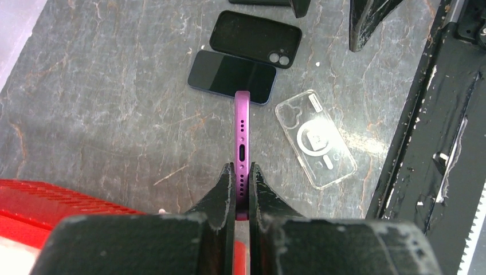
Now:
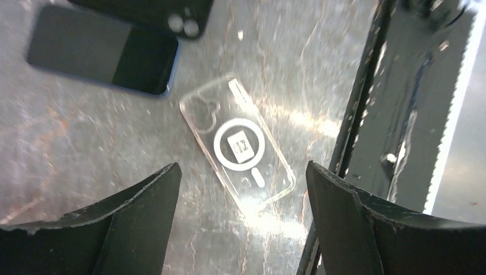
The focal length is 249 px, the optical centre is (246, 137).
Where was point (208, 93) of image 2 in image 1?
[294, 102]
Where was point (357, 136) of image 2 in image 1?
[410, 137]
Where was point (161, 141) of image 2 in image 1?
[261, 133]
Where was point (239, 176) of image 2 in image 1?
[314, 160]
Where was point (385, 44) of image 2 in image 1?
[435, 67]
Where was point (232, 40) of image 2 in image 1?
[312, 67]
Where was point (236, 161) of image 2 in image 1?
[312, 149]
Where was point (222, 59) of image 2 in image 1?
[304, 80]
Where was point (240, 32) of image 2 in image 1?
[318, 61]
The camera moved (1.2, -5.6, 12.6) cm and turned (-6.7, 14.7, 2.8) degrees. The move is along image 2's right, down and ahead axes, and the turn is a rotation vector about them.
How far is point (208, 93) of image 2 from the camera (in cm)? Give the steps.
Same point in image 1: (294, 102)
Lens distortion: small
Corrected for the turn = (294, 102) rotated by (6.7, -14.7, -2.8) degrees = (227, 72)
Parallax in y = 72 - 93 = -21 px
Pixels from centre = 72 - 137 = -65 px
Depth = (focal length * move down - pixels from centre * move ahead) / parallax = (249 * (-5.6) - (-65) * 12.6) / (-21) = (-1394.4 - (-819)) / (-21) = -575.4 / (-21) = 27.4 cm
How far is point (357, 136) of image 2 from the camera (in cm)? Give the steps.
Same point in image 1: (410, 137)
Lens distortion: small
Corrected for the turn = (410, 137) rotated by (6.7, -14.7, -2.8) degrees = (330, 104)
Parallax in y = 104 - 136 = -32 px
Pixels from centre = 104 - 137 = -33 px
Depth = (focal length * move down - pixels from centre * move ahead) / parallax = (249 * (-5.6) - (-33) * 12.6) / (-32) = (-1394.4 - (-415.8)) / (-32) = -978.6 / (-32) = 30.6 cm
